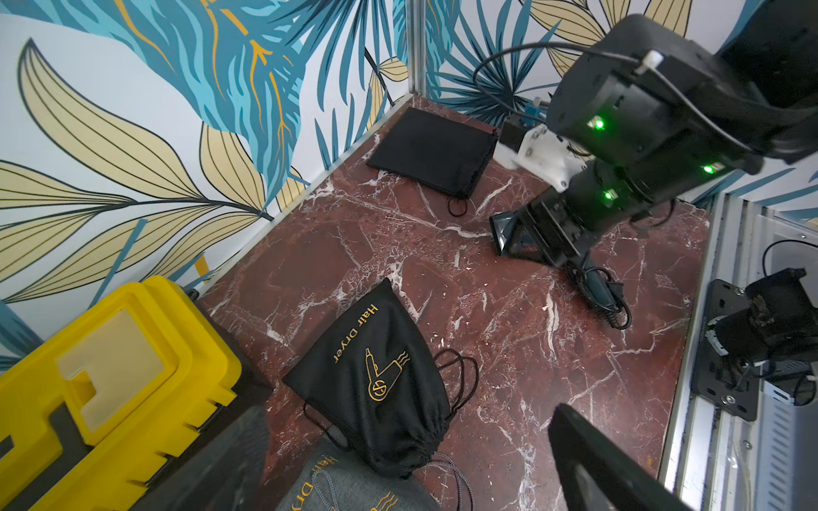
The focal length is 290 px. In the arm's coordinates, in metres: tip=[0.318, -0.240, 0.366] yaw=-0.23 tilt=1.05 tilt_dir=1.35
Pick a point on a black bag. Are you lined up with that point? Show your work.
Black bag: pixel (376, 380)
Spot straight below the gripper: (414, 444)
Gap right in the picture ~ -0.050 m
Gap up in the picture ~ 0.067 m
Picture right, in the arm's axes = (cos(yaw), sin(yaw)) = (cos(-0.23), sin(-0.23)) = (0.974, -0.228)
Picture up, in the arm's axes = (-sin(yaw), cos(yaw)) = (0.228, 0.974)
Move = gap right * picture right + gap up * picture up = -0.050 * (0.974, -0.228) + 0.067 * (0.228, 0.974) = (-0.033, 0.077) m
Goal = tip + move = (0.318, -0.240) + (-0.033, 0.077) = (0.285, -0.163) m
Length of the move = sqrt((-0.033)**2 + 0.077**2) = 0.084 m
Lined up (within 0.02 m)? 0.084 >= 0.02, so no
